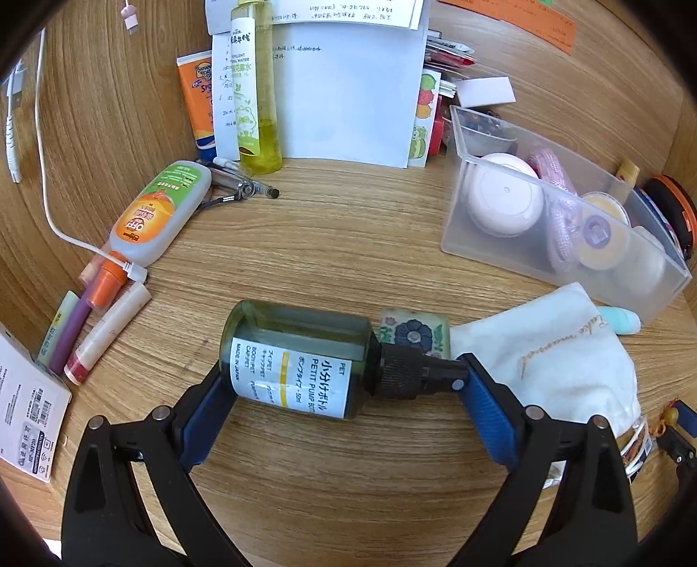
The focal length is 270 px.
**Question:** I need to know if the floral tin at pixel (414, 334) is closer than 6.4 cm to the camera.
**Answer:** No

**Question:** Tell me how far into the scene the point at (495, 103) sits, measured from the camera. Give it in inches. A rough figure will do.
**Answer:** 9

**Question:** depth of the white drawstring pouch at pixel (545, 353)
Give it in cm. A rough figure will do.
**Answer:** 10

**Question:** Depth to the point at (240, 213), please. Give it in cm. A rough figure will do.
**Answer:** 20

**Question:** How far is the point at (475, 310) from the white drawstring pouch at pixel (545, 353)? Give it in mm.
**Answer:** 56

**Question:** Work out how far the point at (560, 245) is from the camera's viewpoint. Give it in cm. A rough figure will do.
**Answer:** 14

